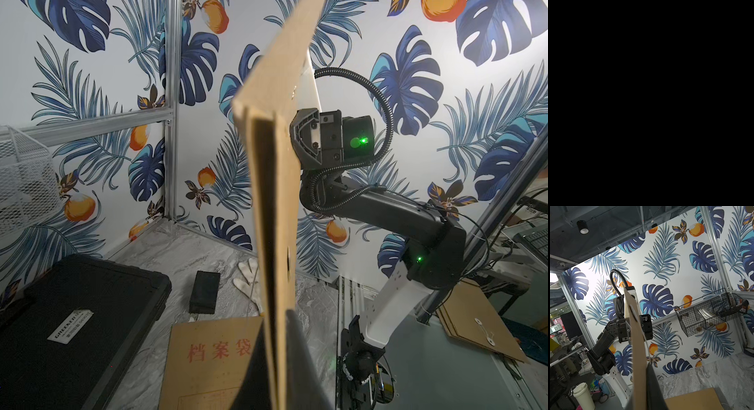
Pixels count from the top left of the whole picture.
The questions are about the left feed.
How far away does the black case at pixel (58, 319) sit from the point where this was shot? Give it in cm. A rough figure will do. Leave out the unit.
50
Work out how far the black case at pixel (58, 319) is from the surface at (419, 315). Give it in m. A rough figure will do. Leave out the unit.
0.99
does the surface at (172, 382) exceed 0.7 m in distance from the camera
No
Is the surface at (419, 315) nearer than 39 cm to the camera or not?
No
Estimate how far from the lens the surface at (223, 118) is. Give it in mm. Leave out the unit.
765
